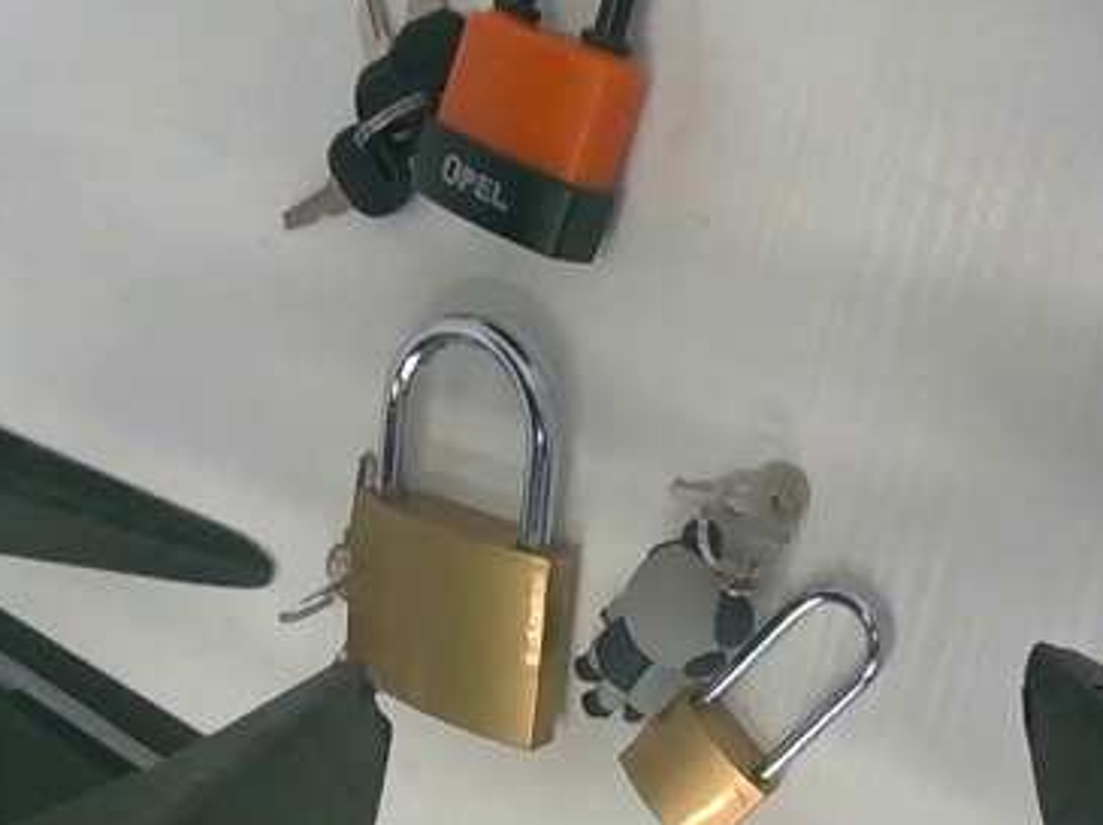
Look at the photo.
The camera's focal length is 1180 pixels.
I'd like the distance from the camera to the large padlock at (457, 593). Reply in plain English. It's roughly 28.6 centimetres from the lens.
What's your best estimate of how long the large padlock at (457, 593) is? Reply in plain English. Looks like 10.0 centimetres.
